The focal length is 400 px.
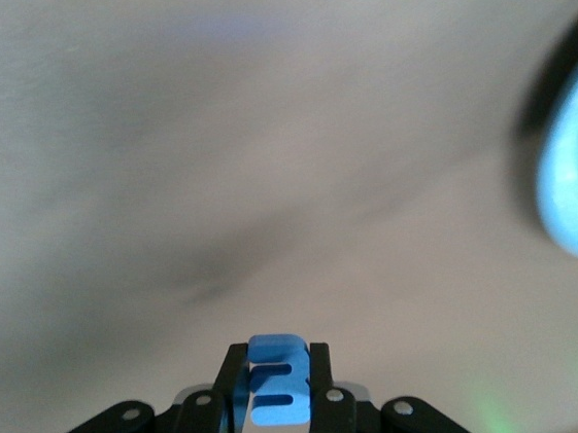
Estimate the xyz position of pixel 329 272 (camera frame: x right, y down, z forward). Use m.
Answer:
(0.027, 0.037, 0.267)

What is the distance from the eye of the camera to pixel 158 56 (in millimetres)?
182

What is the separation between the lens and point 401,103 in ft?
0.674

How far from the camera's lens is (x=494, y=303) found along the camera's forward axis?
0.304m

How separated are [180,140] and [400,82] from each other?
0.115m

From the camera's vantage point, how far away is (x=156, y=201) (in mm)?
224

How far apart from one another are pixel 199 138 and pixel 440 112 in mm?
128

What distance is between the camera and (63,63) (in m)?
0.180

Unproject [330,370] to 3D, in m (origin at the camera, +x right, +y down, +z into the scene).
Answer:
(0.014, 0.052, 0.132)

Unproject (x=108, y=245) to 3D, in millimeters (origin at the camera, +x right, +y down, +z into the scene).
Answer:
(-106, 17, 237)

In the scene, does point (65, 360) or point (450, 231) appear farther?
point (65, 360)

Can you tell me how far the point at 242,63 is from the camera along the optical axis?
187 millimetres

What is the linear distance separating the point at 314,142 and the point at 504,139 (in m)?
0.110

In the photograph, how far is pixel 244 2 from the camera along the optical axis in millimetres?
173

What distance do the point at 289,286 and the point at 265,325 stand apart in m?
0.041

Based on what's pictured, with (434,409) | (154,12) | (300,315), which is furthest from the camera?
(300,315)

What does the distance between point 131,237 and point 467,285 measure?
0.765 ft

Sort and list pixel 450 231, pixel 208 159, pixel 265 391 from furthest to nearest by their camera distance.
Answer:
pixel 450 231 > pixel 208 159 > pixel 265 391

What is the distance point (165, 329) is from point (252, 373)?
0.507 feet

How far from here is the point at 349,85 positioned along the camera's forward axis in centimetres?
19.8

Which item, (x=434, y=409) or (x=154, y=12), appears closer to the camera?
(x=434, y=409)

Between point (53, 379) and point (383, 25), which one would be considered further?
point (53, 379)

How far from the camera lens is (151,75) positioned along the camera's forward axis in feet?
0.611
